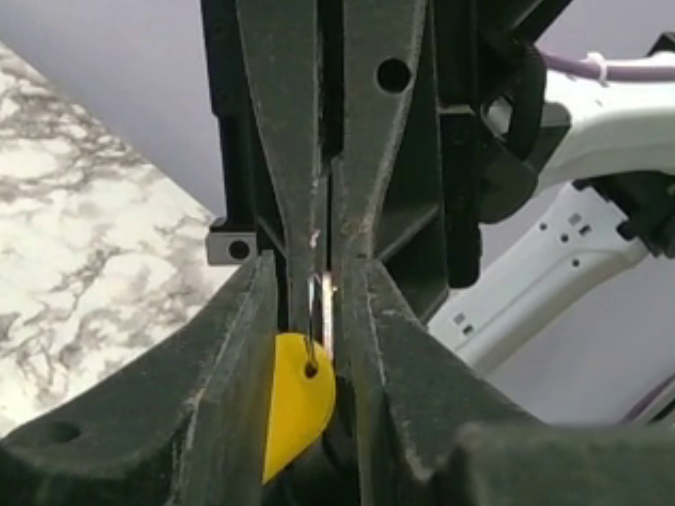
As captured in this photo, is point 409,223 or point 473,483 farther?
point 409,223

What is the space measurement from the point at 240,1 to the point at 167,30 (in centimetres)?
74.1

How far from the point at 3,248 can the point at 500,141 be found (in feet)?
1.634

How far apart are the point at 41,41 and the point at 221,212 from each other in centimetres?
28.8

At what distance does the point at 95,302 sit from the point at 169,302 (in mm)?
76

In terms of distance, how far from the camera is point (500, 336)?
22.78 inches

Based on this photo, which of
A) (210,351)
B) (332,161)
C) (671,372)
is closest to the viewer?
(210,351)

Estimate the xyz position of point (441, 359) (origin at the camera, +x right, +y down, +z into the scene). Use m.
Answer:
(0.012, 0.012, 0.098)

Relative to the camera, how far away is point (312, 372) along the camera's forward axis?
161 millimetres

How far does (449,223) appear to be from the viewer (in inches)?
9.02

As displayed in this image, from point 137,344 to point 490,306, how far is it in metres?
0.301

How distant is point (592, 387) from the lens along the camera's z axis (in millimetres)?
902

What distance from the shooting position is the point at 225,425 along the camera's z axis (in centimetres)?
8.3

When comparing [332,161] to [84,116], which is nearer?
[332,161]

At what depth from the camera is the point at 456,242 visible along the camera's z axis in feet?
0.757

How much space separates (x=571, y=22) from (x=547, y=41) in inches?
1.09

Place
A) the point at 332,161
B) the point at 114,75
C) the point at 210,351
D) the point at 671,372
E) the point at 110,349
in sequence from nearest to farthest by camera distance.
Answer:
the point at 210,351, the point at 332,161, the point at 110,349, the point at 671,372, the point at 114,75

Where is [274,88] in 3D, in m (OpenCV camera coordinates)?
(-0.015, -0.039, 0.196)

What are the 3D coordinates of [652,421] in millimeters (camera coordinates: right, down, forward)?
(324, 172, 870)

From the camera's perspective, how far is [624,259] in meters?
0.549

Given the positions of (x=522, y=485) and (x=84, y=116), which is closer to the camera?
(x=522, y=485)

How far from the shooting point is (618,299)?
858 mm

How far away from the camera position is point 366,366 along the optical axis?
0.334 feet
